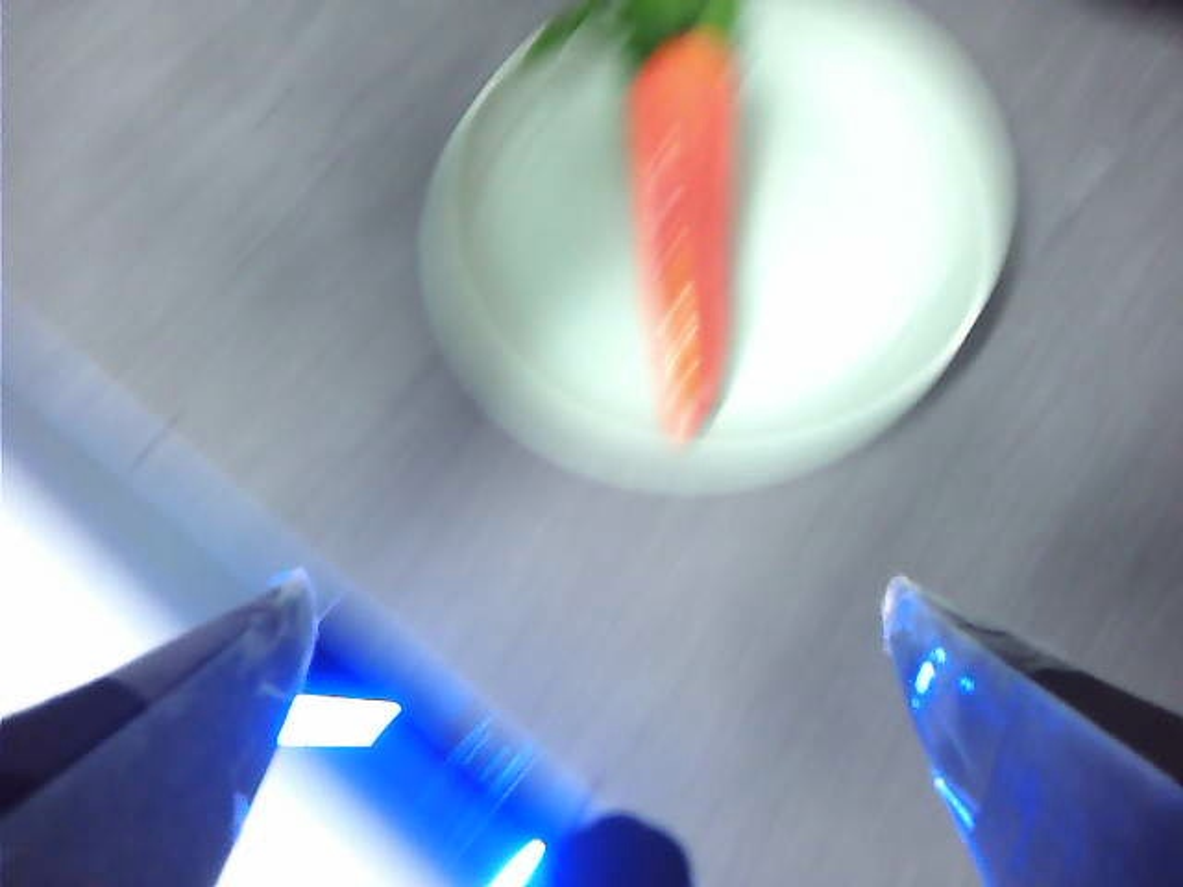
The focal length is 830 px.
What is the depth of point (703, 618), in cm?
28.7
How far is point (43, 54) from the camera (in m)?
0.39
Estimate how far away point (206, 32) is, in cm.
38.0
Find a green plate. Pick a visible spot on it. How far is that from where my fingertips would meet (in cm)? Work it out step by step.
Where the fingertips would meet: pixel (605, 601), depth ≈ 13.4 cm
Green plate: pixel (877, 170), depth ≈ 31.1 cm
Forward = object depth − fingertip depth = 31.1 − 13.4 = 17.7 cm
Right of the fingertips ≈ 10.1 cm
Down from the fingertips ≈ -12.6 cm
Distance = √(forward² + right² + down²) = √(17.7² + 10.1² + (-12.6)²) = 24.0 cm
